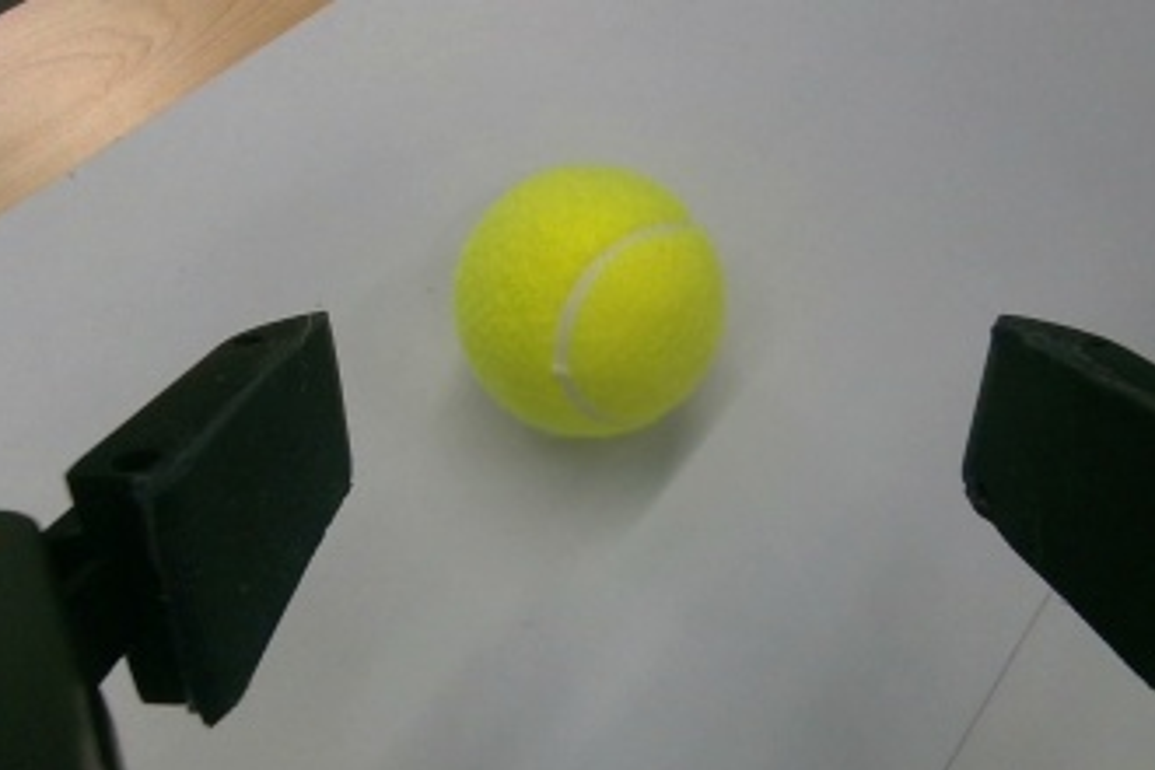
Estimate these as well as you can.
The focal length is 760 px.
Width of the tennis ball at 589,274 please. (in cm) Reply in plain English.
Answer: The tennis ball at 589,274 is roughly 6.1 centimetres across.
